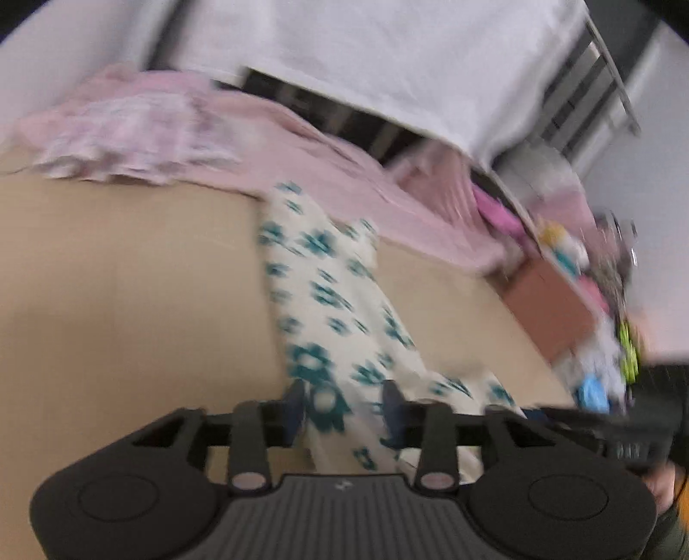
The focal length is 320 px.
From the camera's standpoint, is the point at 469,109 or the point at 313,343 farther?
the point at 469,109

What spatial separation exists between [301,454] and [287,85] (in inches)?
26.81

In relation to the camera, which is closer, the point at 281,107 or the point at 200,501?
the point at 200,501

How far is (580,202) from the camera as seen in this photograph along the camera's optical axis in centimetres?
60.9

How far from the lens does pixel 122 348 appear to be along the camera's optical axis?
15.8cm

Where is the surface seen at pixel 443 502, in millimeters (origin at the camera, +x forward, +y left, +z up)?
(52, -19, -37)

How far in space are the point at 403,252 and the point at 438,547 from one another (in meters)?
0.481

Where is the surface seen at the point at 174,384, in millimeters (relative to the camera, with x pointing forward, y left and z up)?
(165, 99, -42)

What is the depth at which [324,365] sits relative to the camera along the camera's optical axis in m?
0.204

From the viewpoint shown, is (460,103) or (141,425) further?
(460,103)

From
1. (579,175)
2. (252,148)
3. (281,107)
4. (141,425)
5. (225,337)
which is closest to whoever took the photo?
(141,425)

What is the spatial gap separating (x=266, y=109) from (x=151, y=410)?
576 millimetres

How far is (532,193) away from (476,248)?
28.5 centimetres

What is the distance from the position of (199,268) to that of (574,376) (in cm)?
62.4

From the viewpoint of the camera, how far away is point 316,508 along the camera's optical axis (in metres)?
0.052

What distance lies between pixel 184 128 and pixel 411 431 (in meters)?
0.335

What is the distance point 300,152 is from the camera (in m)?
0.511

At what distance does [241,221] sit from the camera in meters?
0.320

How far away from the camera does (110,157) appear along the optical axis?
22.0 centimetres

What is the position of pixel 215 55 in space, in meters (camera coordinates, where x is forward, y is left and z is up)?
(0.391, 0.226, 0.445)

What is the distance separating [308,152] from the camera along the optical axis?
1.808 ft

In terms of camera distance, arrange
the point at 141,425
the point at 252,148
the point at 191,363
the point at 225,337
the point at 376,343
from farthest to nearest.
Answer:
the point at 252,148 → the point at 376,343 → the point at 225,337 → the point at 191,363 → the point at 141,425

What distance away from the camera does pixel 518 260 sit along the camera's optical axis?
2.147ft
